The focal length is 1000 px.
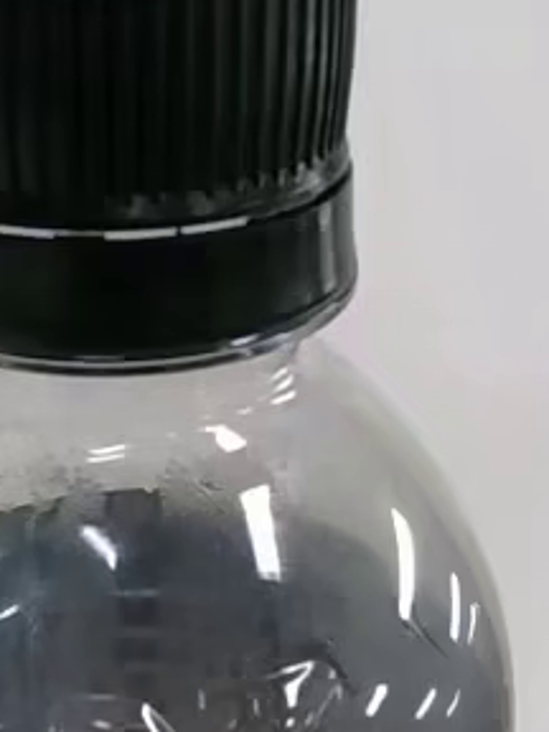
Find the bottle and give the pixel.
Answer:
(141, 723)

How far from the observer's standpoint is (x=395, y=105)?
367 mm

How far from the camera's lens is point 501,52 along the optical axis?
1.292 ft

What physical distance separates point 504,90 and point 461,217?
0.05m

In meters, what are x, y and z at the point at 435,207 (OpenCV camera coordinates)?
(0.060, -0.058, 0.402)

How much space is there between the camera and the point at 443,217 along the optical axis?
406 millimetres

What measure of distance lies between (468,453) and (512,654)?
17.4 cm

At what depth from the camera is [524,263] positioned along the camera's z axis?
1.493ft

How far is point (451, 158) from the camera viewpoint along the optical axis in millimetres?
397

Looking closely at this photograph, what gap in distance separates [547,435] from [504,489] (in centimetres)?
3.6

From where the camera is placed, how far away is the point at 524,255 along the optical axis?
453mm

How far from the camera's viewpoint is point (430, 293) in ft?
1.37

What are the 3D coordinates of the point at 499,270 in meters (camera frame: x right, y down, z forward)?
(0.093, -0.038, 0.443)

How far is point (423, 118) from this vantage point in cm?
37.9
